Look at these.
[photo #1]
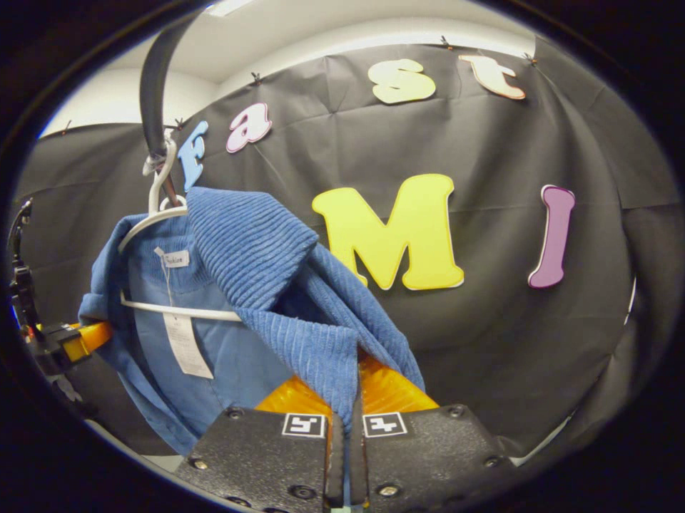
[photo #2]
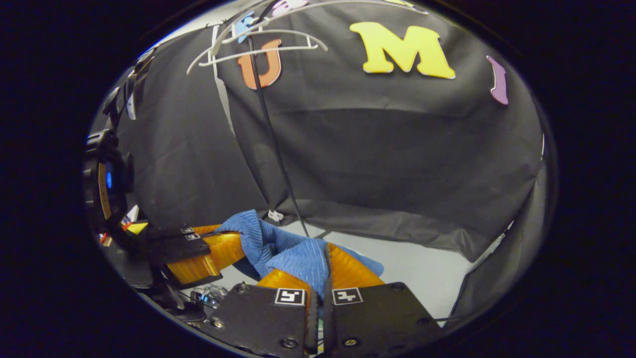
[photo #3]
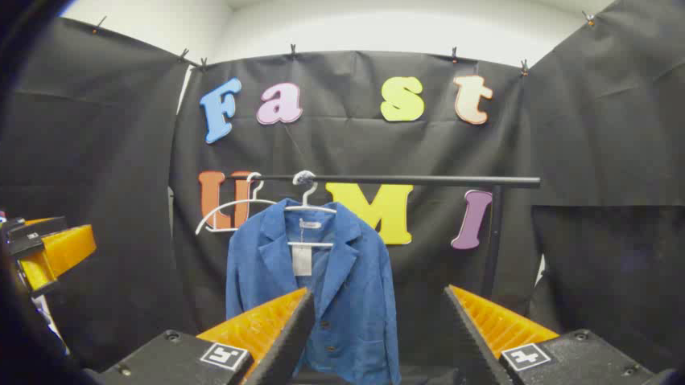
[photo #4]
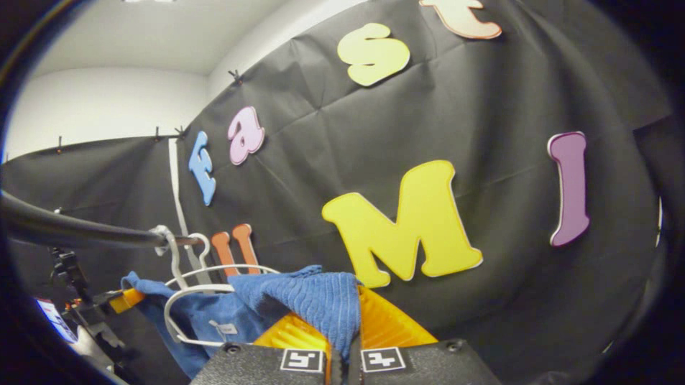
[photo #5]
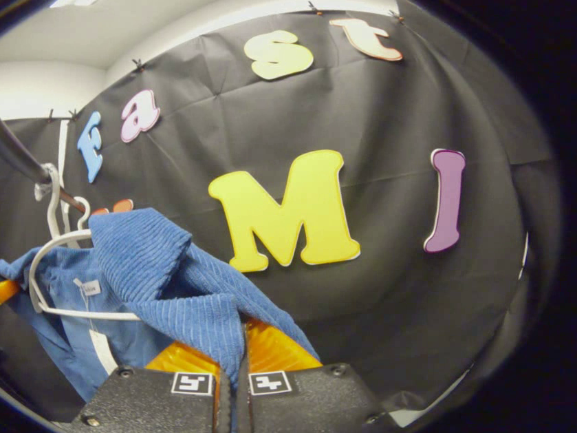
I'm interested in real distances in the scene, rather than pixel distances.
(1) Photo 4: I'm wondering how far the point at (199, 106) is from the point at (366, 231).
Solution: 192.7 cm
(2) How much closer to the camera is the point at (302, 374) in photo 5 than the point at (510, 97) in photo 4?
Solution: 32.0 cm
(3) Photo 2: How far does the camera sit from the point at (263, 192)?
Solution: 103.6 cm
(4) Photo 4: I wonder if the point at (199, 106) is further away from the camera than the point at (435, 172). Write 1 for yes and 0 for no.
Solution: 1
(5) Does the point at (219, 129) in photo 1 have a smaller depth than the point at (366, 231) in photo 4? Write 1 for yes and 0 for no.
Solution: 0
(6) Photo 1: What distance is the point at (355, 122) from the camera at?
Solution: 54.4 cm
